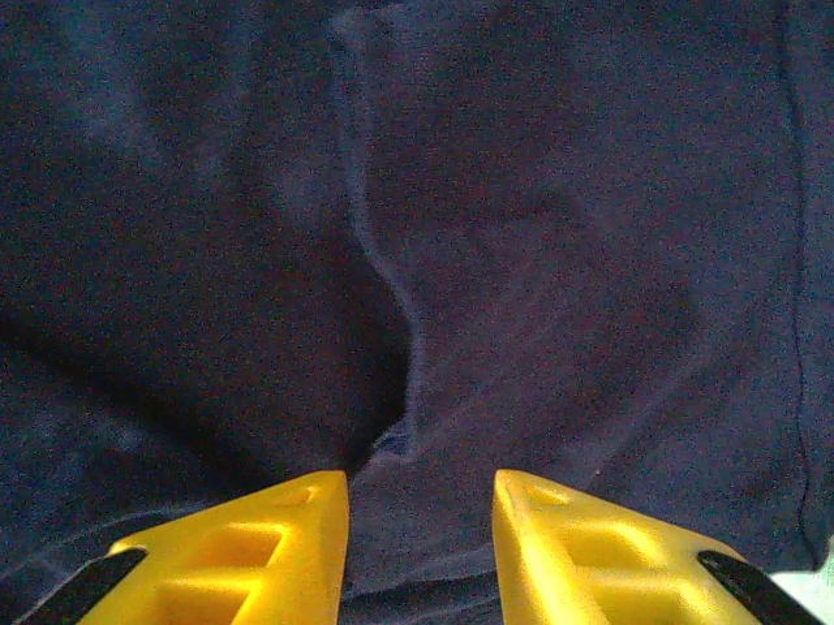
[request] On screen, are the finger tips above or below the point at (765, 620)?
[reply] above
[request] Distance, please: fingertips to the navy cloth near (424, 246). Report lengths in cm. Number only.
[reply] 5.3
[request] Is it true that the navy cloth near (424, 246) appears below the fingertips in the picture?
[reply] no
